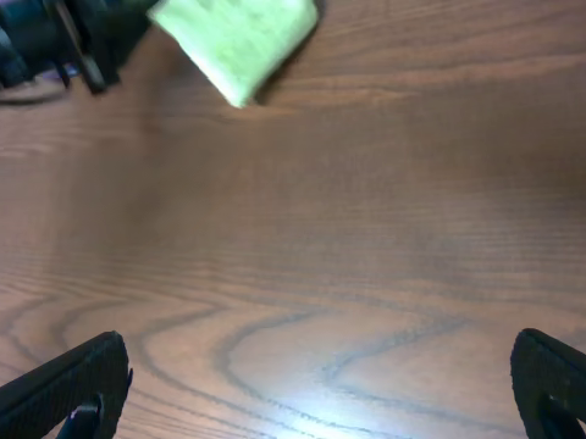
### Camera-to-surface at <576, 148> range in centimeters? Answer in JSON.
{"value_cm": 26.0}

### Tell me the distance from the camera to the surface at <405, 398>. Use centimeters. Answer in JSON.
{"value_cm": 26.9}

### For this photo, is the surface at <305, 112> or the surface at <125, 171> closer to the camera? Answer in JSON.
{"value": "surface at <305, 112>"}

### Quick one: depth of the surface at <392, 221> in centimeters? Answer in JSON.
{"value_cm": 30.4}

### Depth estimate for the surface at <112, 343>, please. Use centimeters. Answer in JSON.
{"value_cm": 9.3}

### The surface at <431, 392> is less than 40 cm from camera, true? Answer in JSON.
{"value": true}

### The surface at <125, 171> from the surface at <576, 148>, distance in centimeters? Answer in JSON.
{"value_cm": 42.5}

